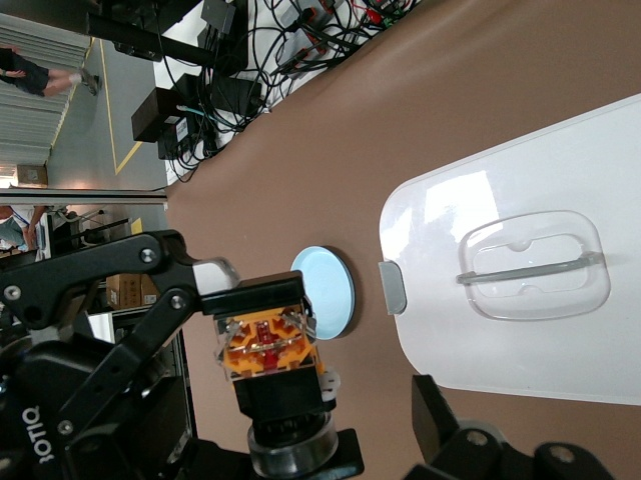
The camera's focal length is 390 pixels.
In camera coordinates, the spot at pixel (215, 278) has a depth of 20.8 cm.
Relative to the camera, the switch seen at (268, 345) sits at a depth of 20.1 cm.
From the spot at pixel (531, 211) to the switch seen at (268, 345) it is 27.5 cm.
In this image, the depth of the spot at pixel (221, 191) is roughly 104.7 cm.
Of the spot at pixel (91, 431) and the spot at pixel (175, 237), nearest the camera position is the spot at pixel (91, 431).
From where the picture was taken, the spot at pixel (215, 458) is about 21.9 cm away.
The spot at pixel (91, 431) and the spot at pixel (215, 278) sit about 9.5 cm from each other.
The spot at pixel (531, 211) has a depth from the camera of 34.9 cm.
